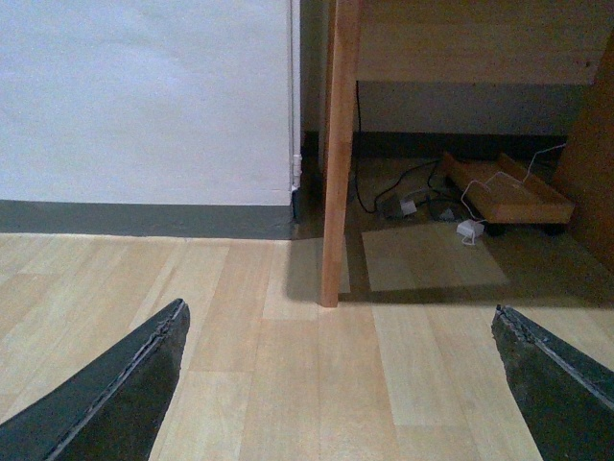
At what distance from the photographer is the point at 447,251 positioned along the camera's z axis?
3.433ft

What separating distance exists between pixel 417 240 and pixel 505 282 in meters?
0.252

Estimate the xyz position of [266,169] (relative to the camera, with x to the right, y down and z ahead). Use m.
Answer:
(-0.107, -0.176, 1.019)

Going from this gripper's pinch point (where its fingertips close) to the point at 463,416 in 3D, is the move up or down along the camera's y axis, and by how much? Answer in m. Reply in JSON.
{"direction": "down", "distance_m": 0.271}

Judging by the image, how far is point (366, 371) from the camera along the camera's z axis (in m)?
0.695

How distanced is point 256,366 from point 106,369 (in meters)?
0.670

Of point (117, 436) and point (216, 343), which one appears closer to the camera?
point (117, 436)

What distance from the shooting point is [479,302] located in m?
0.871

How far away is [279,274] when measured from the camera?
0.940 meters

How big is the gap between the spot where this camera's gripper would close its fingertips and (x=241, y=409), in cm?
60.0

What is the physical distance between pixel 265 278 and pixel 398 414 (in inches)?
17.25

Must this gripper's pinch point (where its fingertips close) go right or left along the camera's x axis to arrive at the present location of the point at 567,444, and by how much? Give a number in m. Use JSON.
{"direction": "right", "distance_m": 0.044}

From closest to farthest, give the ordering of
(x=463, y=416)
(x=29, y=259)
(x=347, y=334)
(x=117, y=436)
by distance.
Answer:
(x=117, y=436), (x=463, y=416), (x=347, y=334), (x=29, y=259)

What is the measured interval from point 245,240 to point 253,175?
0.609 ft

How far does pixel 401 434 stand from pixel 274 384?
0.223 m

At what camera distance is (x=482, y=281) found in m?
0.935

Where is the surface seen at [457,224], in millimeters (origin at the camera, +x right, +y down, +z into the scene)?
(464, -36, 1178)

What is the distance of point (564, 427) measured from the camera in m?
0.077

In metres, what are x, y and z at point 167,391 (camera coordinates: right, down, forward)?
(-0.032, 0.036, 0.088)

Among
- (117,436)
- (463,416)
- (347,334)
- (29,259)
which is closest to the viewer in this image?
(117,436)

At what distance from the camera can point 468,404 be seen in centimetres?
63.4

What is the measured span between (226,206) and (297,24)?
0.490 metres

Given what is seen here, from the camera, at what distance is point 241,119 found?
94.3 centimetres

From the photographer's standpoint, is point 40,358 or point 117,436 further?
point 40,358

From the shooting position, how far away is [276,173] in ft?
3.364

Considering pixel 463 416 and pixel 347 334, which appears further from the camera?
pixel 347 334

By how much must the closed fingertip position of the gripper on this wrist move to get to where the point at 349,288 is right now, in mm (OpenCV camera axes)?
(92, 102, 799)
